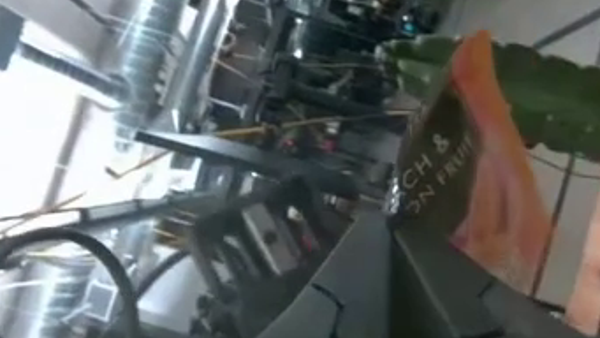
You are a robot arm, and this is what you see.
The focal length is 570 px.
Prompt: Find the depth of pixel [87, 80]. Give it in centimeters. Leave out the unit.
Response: 377.8

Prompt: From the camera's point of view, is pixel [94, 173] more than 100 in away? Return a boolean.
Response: True

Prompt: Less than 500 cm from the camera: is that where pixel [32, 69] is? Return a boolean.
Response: True

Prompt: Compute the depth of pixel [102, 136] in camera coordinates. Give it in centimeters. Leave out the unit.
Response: 424.1

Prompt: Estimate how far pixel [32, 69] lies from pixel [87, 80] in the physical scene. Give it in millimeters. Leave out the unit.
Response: 489

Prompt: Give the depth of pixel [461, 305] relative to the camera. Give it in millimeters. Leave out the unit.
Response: 68

